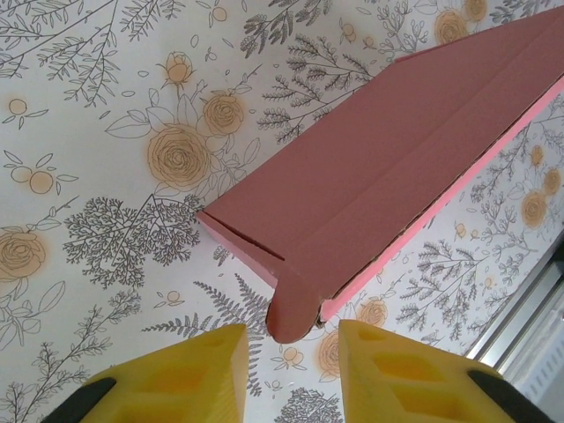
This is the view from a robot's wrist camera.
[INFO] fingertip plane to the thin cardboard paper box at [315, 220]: 5 cm.
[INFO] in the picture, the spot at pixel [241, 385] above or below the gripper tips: Below.
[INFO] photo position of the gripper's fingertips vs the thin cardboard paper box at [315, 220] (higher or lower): Lower.
